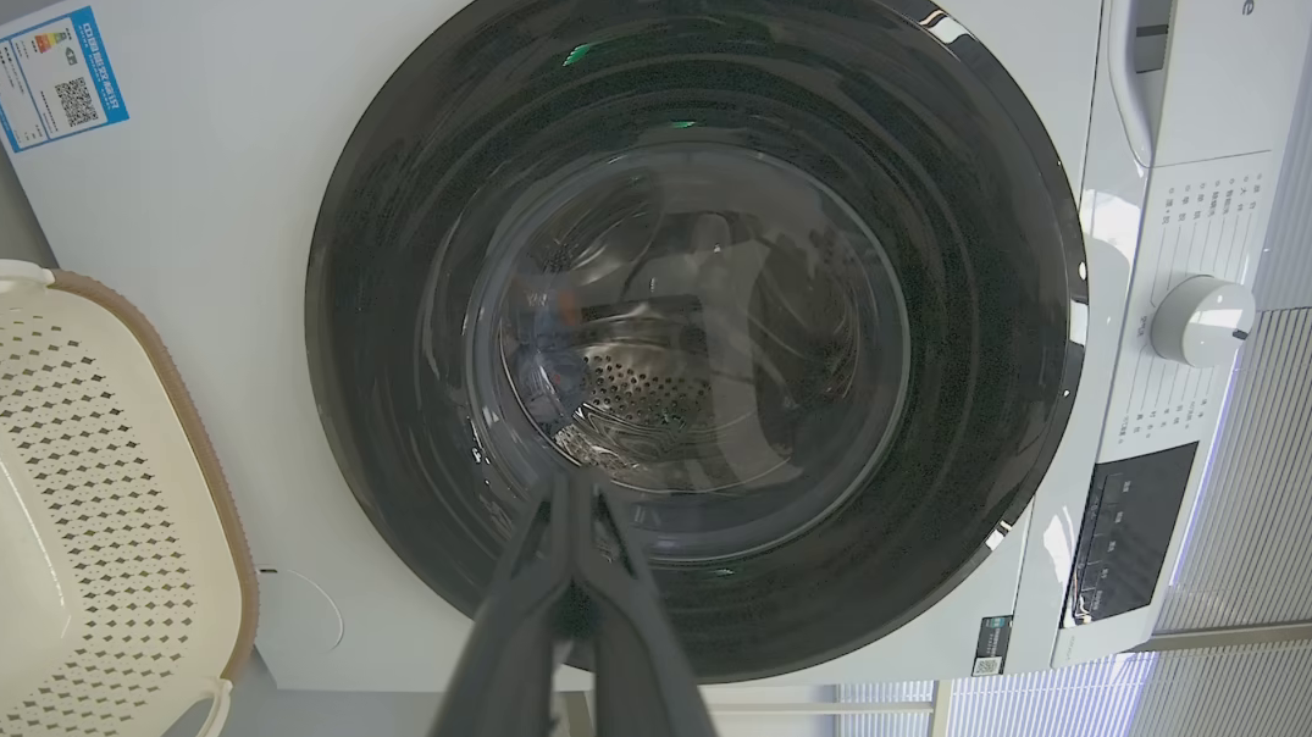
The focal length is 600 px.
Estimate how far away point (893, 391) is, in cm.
36.5
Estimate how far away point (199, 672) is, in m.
0.385
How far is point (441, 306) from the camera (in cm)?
36.7
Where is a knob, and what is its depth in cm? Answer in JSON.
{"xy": [1200, 320], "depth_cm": 32.2}
